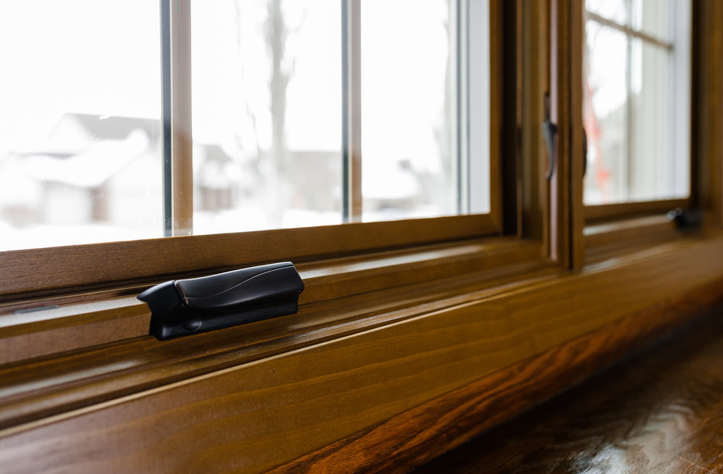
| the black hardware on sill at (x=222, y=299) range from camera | 59.7 cm |
